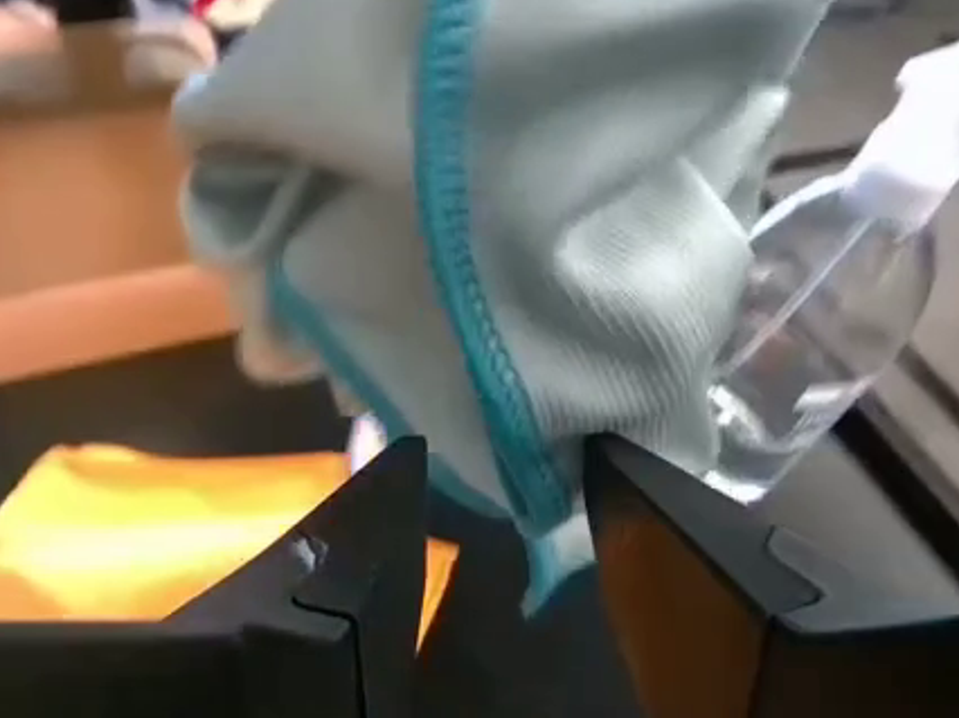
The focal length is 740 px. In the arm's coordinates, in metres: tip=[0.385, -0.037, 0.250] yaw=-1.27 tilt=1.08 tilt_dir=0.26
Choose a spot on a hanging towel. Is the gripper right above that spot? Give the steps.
Hanging towel: pixel (505, 196)
Going straight down, the gripper lands at: (528, 476)
Gap right in the picture ≈ -0.006 m
Gap up in the picture ≈ 0.025 m
Picture right, in the arm's axes = (cos(yaw), sin(yaw)) = (cos(-1.27), sin(-1.27)) = (0.296, -0.955)
Picture up, in the arm's axes = (-sin(yaw), cos(yaw)) = (0.955, 0.296)
Move = gap right × picture right + gap up × picture up = -0.006 × (0.296, -0.955) + 0.025 × (0.955, 0.296) = (0.022, 0.013) m
Goal = tip + move = (0.385, -0.037) + (0.022, 0.013) = (0.407, -0.024) m
Distance to move = √(0.022² + 0.013²) = 0.026 m
Lined up (within 0.02 m)? 0.026 ≥ 0.02, so no
